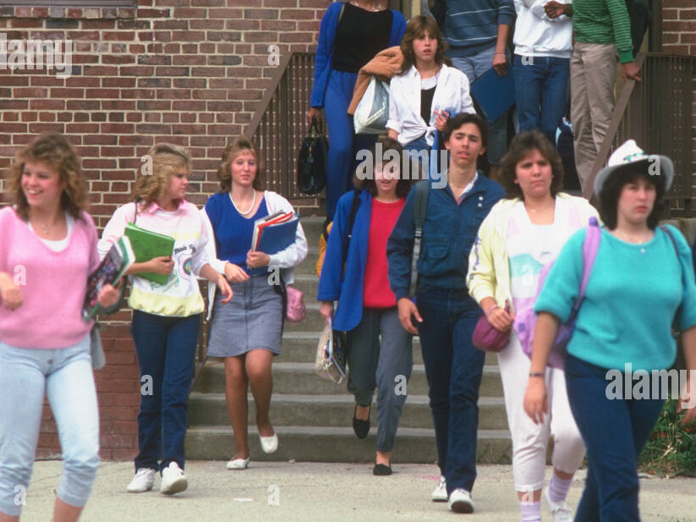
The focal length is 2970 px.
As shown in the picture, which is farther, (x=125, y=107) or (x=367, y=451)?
(x=125, y=107)

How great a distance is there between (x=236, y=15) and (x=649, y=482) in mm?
6677

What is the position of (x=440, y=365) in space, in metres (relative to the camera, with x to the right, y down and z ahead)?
(0.48, 0.55, 15.54)

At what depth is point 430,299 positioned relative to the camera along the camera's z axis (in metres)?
15.4

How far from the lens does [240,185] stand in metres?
17.3

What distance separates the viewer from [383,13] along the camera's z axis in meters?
20.4

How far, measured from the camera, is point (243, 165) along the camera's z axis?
17163 millimetres

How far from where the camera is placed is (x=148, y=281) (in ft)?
52.1

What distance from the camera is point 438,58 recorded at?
19003 millimetres

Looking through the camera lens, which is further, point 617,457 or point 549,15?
point 549,15

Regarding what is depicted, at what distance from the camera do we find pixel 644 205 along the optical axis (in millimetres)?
10941

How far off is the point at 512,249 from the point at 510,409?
0.77m

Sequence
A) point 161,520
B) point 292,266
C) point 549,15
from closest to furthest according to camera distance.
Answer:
1. point 161,520
2. point 292,266
3. point 549,15

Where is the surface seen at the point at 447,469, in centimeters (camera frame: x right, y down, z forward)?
(52, 109, 1548)

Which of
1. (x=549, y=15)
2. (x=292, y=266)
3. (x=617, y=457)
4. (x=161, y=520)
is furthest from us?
(x=549, y=15)

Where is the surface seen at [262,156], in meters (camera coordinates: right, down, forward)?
(-0.60, -0.73, 20.77)

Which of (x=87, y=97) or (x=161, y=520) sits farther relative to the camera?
(x=87, y=97)

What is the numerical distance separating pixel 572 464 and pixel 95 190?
10054 mm

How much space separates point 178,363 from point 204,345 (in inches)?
160

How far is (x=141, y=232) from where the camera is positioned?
14.3 meters

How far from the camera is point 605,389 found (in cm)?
1081

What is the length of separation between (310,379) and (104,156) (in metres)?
3.98

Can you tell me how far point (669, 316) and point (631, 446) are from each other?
0.53 m
